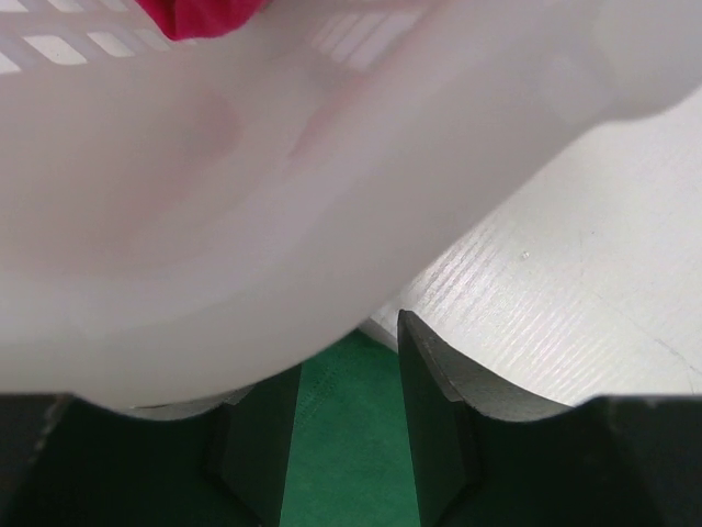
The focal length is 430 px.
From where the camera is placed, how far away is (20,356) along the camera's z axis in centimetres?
15.9

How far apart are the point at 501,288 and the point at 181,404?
117mm

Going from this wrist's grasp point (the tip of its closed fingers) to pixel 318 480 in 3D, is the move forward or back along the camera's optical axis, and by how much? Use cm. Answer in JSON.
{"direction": "forward", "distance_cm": 3.0}

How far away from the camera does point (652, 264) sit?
147 millimetres

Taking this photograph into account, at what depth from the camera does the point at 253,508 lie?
3.26 inches

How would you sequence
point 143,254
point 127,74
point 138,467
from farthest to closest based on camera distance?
point 143,254 → point 127,74 → point 138,467

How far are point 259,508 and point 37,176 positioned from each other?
12.7 centimetres

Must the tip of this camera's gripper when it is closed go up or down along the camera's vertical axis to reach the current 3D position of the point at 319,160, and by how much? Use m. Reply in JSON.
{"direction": "up", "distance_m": 0.053}

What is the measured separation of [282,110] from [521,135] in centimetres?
7.7

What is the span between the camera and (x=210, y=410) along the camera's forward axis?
6.6cm

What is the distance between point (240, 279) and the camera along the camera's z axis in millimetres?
150

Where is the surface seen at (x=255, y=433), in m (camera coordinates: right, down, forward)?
(-0.018, 0.032, 0.083)

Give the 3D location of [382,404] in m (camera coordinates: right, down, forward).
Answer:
(0.013, 0.052, 0.166)

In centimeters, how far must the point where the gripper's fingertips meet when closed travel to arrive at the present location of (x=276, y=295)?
2.6

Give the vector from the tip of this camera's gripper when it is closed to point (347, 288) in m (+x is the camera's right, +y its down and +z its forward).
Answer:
(0.001, -0.011, 0.002)

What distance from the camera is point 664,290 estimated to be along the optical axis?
0.495ft

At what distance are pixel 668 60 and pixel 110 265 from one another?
0.644 feet

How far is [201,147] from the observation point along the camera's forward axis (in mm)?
137

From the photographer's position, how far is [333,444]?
0.172 m

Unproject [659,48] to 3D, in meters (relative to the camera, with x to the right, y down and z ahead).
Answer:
(0.097, -0.069, 0.128)

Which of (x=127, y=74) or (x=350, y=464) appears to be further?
(x=350, y=464)

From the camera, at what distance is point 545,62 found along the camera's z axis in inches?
5.00

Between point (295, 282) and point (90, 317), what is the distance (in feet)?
0.252

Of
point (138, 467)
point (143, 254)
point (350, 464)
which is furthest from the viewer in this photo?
point (350, 464)

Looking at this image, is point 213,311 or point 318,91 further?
point 213,311

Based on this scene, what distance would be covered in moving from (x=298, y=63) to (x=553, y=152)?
0.086 meters

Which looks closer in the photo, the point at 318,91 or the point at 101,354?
the point at 318,91
